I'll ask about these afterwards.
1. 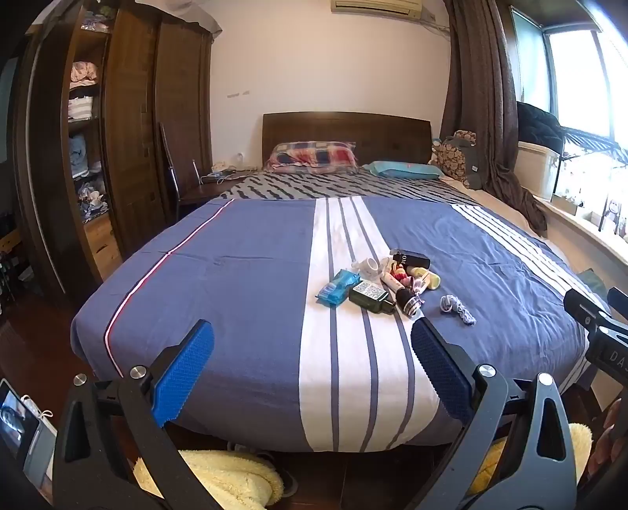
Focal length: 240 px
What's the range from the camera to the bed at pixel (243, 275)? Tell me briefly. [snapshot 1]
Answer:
50.6 centimetres from the camera.
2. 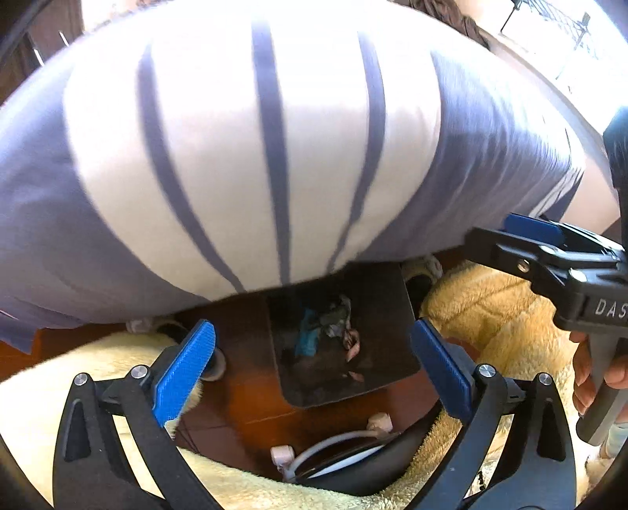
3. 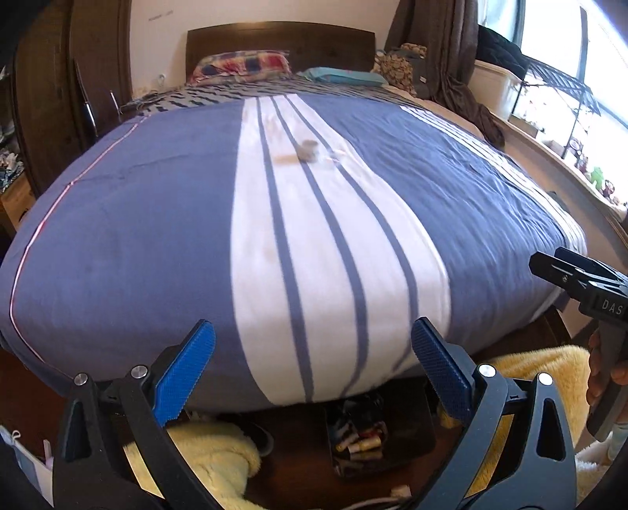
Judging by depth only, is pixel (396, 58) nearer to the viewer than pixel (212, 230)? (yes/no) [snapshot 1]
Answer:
no
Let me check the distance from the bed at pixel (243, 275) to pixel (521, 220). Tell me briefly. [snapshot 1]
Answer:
About 135.0 centimetres apart.
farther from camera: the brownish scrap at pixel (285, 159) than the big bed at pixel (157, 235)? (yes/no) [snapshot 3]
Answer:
yes
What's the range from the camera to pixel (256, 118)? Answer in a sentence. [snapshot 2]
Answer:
The camera is 9.1 centimetres from pixel (256, 118).
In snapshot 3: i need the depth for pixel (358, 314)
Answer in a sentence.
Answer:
I'd say 19.5 centimetres.
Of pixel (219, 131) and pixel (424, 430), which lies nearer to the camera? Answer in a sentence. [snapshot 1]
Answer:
It looks like pixel (424, 430) is nearer.
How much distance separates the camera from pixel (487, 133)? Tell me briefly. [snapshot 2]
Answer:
Around 13.0 centimetres.
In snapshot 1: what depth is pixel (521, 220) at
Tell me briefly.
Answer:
Close to 93.6 centimetres.
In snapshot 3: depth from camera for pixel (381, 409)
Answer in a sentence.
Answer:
Pixel (381, 409) sits about 51.1 centimetres away.
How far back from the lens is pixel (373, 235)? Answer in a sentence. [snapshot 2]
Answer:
Pixel (373, 235) sits about 23.0 centimetres away.
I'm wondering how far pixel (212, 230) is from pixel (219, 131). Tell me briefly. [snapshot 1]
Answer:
~174.3 centimetres
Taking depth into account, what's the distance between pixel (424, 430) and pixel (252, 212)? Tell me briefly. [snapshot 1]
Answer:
Straight line: 87.7 centimetres.
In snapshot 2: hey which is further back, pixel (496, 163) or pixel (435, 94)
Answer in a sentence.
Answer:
Pixel (496, 163) is further away.
